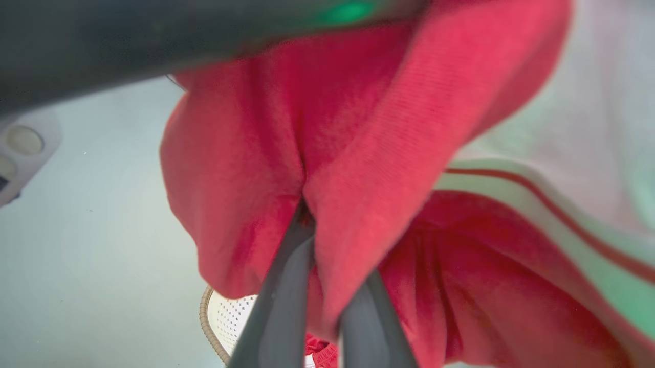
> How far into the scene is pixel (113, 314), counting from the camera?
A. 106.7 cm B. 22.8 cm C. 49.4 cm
C
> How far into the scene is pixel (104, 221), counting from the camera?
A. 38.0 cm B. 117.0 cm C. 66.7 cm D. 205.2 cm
A
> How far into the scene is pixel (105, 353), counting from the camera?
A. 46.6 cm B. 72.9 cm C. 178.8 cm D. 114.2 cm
A
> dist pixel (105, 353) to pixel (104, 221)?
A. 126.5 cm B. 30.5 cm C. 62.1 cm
B
